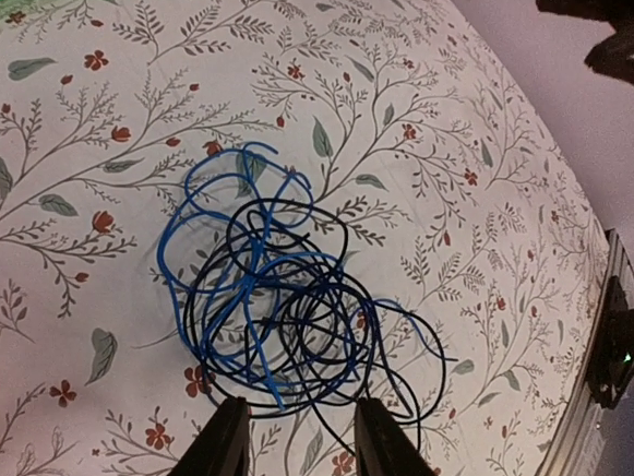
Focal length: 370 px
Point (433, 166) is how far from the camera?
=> I'd estimate 29.7 centimetres.
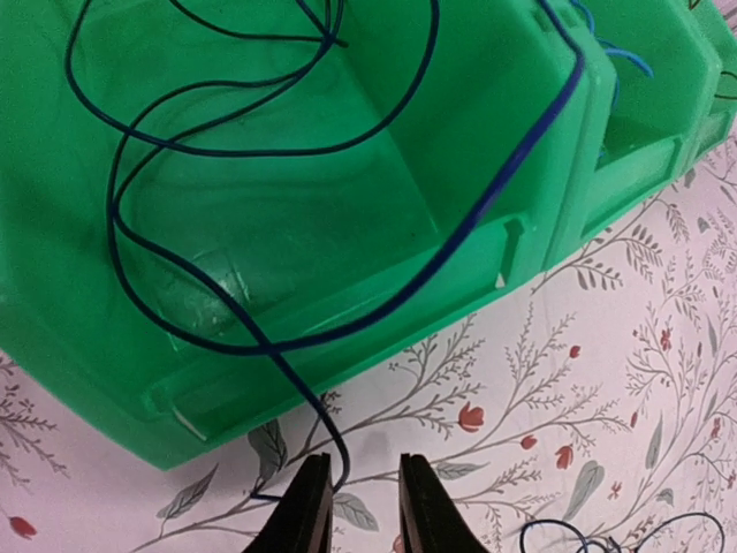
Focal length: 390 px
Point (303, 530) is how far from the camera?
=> I'd estimate 6.2 centimetres.
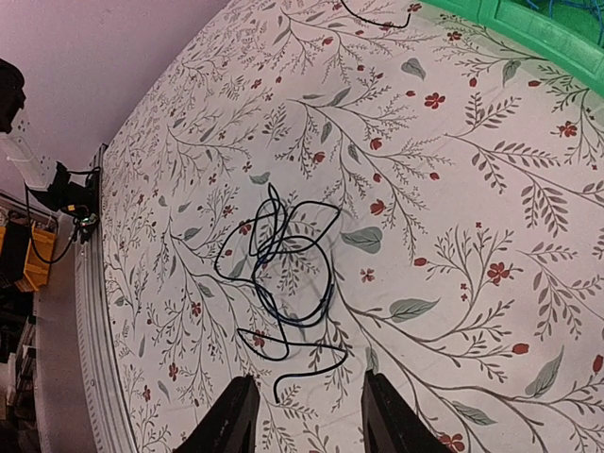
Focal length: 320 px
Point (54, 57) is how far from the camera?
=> I'd estimate 52.3 centimetres.
